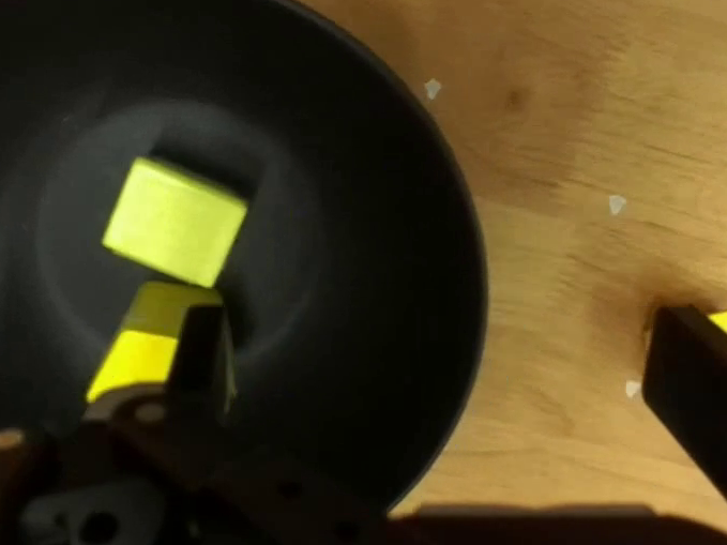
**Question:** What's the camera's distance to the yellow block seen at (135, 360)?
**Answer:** 0.218 metres

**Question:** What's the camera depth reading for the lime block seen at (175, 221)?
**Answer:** 0.217 metres

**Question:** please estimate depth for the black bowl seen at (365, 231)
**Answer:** 0.241 metres

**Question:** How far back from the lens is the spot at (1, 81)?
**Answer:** 0.201 metres

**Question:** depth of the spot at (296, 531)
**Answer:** 0.083 metres

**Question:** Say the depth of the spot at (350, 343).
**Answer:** 0.252 metres

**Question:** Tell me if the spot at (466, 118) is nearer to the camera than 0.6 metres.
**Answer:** Yep

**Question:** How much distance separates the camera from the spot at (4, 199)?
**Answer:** 0.233 metres

